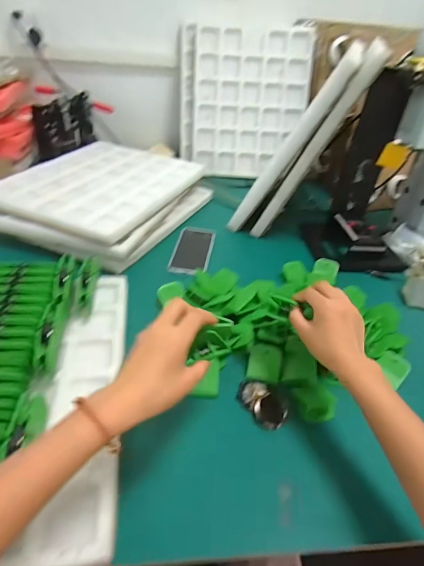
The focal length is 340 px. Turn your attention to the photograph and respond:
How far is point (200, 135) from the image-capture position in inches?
43.15

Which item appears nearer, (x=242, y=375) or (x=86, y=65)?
(x=242, y=375)

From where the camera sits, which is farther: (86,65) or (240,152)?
(86,65)

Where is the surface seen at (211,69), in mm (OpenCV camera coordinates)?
(-1, -641, 1038)

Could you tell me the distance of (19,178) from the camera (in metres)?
0.807

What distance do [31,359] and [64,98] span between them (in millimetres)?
793

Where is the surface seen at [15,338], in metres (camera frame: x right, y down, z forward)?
(-0.264, 0.074, 0.462)

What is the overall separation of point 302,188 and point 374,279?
461 mm

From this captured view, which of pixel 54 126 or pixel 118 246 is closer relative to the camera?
pixel 118 246

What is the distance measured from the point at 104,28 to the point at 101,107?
441 millimetres

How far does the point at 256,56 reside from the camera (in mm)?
1035

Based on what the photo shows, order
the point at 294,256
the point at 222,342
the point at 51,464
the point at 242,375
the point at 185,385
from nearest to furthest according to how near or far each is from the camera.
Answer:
the point at 51,464 < the point at 185,385 < the point at 222,342 < the point at 242,375 < the point at 294,256

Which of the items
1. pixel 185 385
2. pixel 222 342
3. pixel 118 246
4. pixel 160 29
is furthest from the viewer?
pixel 160 29

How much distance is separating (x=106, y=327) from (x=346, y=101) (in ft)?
1.908

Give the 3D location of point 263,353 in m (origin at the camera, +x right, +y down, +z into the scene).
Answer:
(0.079, 0.109, 0.533)

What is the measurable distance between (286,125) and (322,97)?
1.499 feet

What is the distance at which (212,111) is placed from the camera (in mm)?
1070

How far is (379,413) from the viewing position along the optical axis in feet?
1.167

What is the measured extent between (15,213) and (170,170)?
401 millimetres

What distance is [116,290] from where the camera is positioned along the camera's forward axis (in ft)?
2.023

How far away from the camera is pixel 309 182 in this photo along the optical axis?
112.4 centimetres

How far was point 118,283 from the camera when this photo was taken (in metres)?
0.624

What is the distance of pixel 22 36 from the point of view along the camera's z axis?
979mm
